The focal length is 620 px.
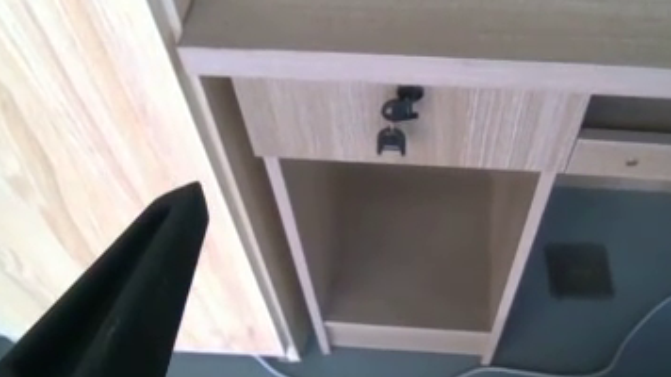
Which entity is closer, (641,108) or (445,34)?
(445,34)

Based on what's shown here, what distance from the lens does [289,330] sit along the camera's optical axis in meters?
0.92

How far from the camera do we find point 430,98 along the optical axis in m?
0.49

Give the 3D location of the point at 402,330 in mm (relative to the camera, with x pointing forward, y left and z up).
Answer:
(947, -102, -224)

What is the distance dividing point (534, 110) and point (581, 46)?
0.220 ft

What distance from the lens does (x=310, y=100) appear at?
50.8cm

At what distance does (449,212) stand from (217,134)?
0.58m

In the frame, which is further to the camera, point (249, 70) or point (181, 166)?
point (181, 166)

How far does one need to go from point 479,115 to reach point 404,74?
8.9cm

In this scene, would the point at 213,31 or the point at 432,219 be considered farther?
the point at 432,219

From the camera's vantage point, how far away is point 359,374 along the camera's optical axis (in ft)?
3.31

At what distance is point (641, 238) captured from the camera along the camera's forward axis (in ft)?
3.64

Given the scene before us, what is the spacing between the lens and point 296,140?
55.1 centimetres

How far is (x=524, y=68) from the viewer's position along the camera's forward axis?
435 mm

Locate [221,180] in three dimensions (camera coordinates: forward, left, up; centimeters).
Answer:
(60.1, 11.0, 0.6)

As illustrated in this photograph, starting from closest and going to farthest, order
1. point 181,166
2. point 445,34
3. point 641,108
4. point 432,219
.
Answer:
point 445,34 < point 641,108 < point 181,166 < point 432,219

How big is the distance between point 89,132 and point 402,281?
56.6cm

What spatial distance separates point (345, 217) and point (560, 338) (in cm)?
42.2

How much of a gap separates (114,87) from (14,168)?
182mm

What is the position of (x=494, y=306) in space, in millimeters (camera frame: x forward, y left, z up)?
(869, -228, -172)

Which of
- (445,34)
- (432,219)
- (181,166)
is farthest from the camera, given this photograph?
(432,219)

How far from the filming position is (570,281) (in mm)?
1070

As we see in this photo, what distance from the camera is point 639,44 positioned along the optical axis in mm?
438
